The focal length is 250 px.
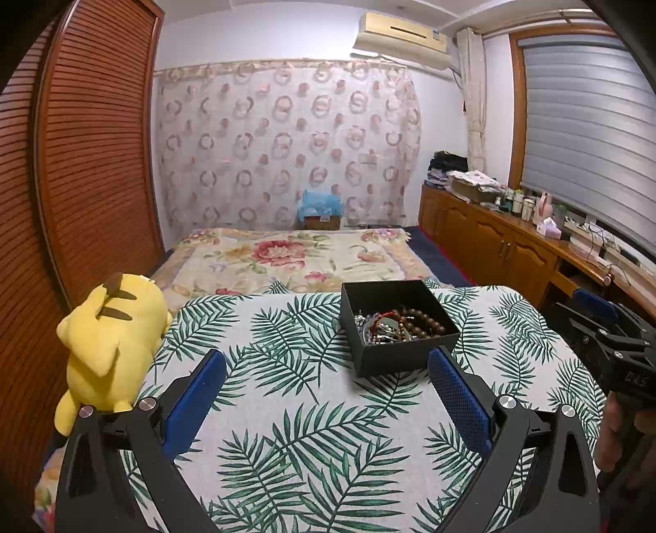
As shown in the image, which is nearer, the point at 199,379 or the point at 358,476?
the point at 199,379

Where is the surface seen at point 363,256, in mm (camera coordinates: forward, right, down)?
(1259, 182, -113)

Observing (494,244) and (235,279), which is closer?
(235,279)

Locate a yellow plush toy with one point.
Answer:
(109, 349)

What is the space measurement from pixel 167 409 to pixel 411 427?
9.56 inches

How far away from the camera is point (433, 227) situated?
2.076 metres

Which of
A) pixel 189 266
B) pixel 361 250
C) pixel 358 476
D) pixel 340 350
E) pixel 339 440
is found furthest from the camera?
pixel 361 250

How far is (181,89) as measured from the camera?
1376 millimetres

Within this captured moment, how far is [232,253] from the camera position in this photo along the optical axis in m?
1.203

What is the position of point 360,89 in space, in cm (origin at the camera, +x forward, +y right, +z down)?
(167.4, 27.4, -158.9)

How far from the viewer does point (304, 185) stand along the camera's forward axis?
204.2 cm

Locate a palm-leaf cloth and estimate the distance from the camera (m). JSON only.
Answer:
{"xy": [295, 430], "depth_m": 0.222}

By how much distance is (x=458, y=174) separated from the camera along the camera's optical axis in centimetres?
164.4

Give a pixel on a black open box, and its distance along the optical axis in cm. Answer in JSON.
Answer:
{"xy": [404, 361], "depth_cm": 27.8}

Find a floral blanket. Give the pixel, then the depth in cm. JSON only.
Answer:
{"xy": [286, 258], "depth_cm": 120.0}

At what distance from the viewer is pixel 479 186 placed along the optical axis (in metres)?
1.451

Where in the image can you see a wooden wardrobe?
[82,163]

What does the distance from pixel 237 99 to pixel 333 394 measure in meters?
2.167

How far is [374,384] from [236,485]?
19.1 centimetres

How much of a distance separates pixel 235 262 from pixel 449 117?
2274 millimetres

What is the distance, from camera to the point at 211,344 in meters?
0.317

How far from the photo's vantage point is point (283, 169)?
1938 millimetres
